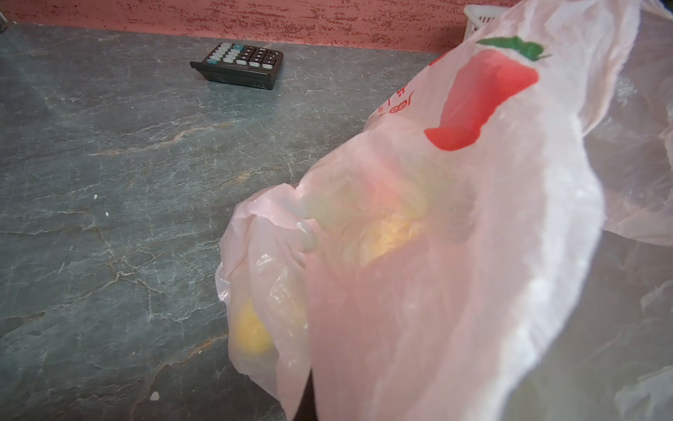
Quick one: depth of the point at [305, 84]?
~43.5 centimeters
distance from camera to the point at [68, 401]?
~17.7 centimeters
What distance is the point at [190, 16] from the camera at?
~46.8 centimeters
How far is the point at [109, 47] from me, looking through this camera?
~41.2 centimeters
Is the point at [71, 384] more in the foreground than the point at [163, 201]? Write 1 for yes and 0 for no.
1
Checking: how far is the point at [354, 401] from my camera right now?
~6.2 centimeters
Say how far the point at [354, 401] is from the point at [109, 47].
~61.3 centimeters
